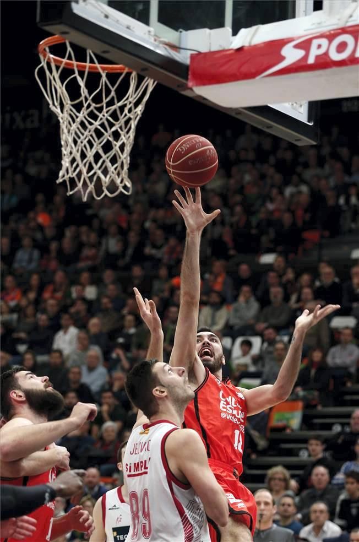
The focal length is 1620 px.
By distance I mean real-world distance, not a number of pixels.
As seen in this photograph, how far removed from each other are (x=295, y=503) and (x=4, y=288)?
13830 mm

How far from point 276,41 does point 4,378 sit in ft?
8.35

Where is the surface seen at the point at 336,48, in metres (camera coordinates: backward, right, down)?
(-8.76, 0.84, -1.20)

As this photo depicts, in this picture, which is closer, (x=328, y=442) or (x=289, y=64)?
(x=289, y=64)

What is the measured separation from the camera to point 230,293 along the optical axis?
2531cm

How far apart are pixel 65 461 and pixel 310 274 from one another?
1746 cm

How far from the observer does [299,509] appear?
16767 millimetres

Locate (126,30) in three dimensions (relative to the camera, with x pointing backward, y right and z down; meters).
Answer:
(-9.12, -0.30, -1.35)

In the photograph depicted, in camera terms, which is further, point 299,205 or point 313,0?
point 299,205

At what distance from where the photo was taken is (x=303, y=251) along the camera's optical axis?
1063 inches

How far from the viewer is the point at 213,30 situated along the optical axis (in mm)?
9851

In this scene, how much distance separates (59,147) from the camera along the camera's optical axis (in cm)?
3623

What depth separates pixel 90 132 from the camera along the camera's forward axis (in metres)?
12.1

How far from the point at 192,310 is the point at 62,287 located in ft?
63.8

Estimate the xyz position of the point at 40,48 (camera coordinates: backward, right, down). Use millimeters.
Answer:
(-12008, -1028, -1643)

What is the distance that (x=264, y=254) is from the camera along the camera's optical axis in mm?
26757

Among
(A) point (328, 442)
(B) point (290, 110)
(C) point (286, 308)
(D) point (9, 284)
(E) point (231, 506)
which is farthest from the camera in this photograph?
(D) point (9, 284)

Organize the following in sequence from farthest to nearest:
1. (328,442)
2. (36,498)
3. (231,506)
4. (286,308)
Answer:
(286,308)
(328,442)
(231,506)
(36,498)

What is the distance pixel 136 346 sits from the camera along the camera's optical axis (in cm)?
2424

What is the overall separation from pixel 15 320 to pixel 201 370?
18.4m

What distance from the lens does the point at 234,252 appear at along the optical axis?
90.1ft

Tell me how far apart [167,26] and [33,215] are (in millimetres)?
23230

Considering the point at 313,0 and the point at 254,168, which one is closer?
the point at 313,0
